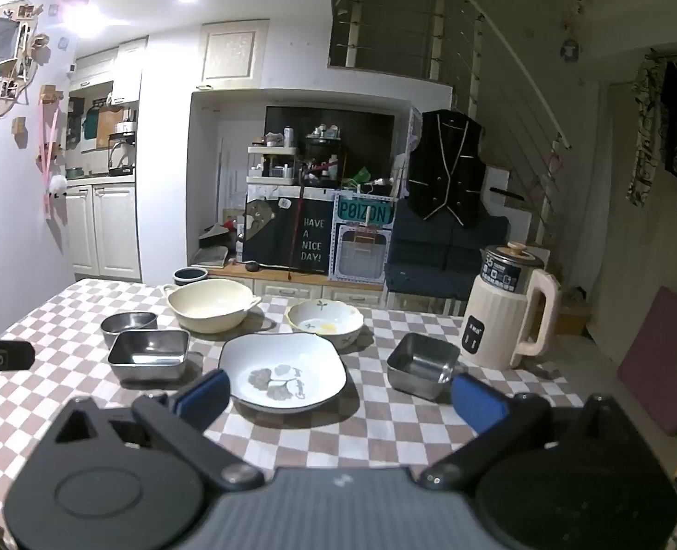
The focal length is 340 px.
[request] Say the depth of point x=514, y=155. I need it in feet.
[reply] 6 feet.
[request] Note to self: check how much farther point x=443, y=80 is from the camera than point x=329, y=404. I need it in feet.
[reply] 4 feet.
[request] Could you work out the distance between point x=275, y=173 and point x=321, y=171 (feet)?
[reply] 1 foot.
[request] Where along the depth axis is point x=611, y=369, counting from the camera (feet)?
[reply] 6 feet.
[request] Camera-to-point x=93, y=59 range (feet)?
[reply] 6 feet.
[request] I'm wondering how far point x=611, y=369 is from point x=514, y=155. I need it in feet.
[reply] 6 feet.
[request] I want to know how far point x=275, y=173 is from the camera. I need it in feet.
[reply] 7 feet.
